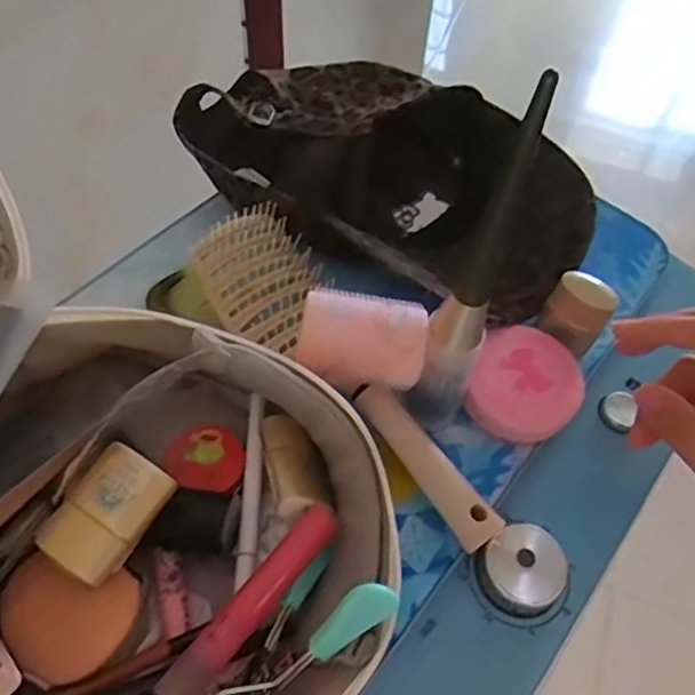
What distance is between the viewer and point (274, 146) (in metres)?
0.479

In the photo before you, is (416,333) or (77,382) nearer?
(416,333)

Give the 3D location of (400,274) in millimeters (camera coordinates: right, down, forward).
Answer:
(31, -43, 400)

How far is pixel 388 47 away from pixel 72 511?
5.333 feet

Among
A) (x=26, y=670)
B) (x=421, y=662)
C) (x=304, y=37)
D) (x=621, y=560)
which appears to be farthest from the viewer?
(x=304, y=37)

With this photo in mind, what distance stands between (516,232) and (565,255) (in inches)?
1.39

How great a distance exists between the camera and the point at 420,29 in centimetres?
160.9

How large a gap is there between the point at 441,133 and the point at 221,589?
1.128 feet

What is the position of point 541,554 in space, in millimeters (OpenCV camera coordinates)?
(104, 111, 362)

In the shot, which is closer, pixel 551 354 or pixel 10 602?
pixel 10 602

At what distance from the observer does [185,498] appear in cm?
32.1

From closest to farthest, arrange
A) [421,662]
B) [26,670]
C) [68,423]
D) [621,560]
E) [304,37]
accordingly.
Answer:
1. [26,670]
2. [421,662]
3. [68,423]
4. [621,560]
5. [304,37]

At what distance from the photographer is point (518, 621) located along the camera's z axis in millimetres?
356

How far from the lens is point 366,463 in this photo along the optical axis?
0.307m

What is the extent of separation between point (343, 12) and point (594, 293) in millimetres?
1470

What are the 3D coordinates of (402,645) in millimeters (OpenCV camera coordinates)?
(28, 150, 342)

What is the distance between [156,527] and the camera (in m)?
0.319

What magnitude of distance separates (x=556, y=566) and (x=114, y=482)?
0.755 feet

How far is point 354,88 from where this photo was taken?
516 mm

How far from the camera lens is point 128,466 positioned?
0.299m

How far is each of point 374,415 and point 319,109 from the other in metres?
0.252

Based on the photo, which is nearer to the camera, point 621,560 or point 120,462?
point 120,462

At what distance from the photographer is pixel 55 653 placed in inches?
11.31
